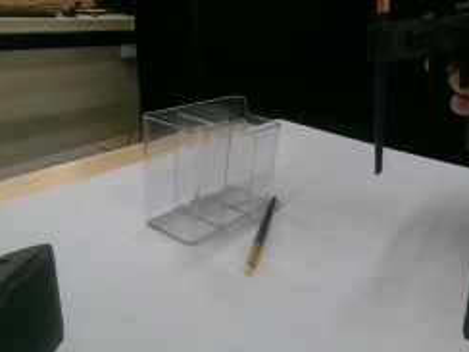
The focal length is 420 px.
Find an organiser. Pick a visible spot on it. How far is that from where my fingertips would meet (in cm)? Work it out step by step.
Where the fingertips would meet: pixel (257, 258), depth ≈ 11.4 cm
Organiser: pixel (212, 168), depth ≈ 33.8 cm
Forward = object depth − fingertip depth = 33.8 − 11.4 = 22.4 cm
Right of the fingertips ≈ -1.7 cm
Down from the fingertips ≈ -5.8 cm
Distance = √(forward² + right² + down²) = √(22.4² + (-1.7)² + (-5.8)²) = 23.2 cm
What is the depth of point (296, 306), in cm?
29.6
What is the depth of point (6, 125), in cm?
153.7
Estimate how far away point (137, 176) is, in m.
0.48
